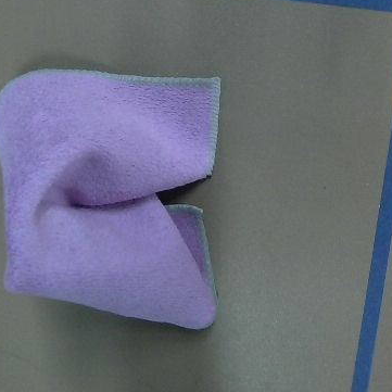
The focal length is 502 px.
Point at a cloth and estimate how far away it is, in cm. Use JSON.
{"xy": [103, 203], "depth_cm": 28.5}
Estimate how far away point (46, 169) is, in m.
0.229
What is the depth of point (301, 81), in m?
0.315
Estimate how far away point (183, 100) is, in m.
0.317
